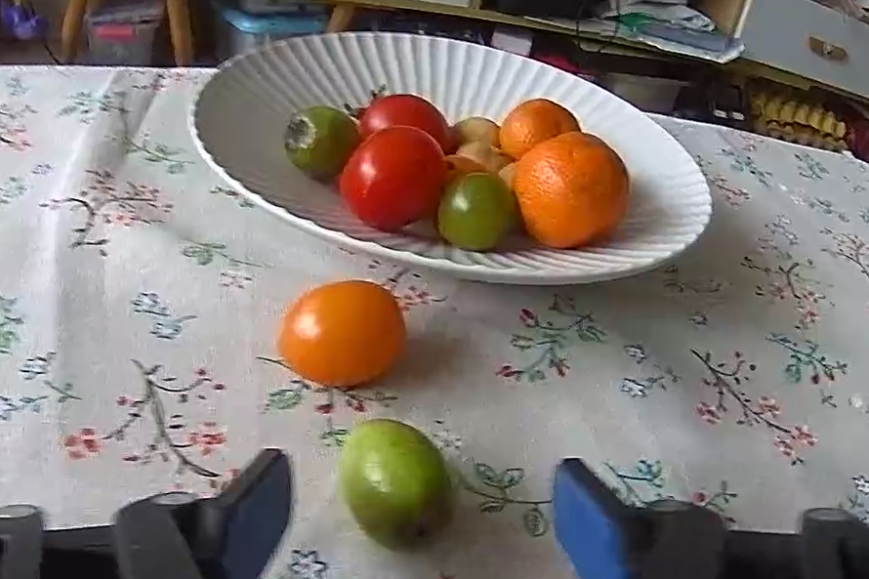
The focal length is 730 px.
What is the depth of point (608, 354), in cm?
25.2
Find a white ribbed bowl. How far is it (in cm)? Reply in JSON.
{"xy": [649, 229], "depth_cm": 26.1}
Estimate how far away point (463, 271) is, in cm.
20.5
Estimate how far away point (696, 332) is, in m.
0.279
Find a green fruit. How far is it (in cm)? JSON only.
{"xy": [395, 480], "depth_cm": 17.3}
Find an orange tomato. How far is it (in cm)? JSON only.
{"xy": [342, 332], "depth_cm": 20.8}
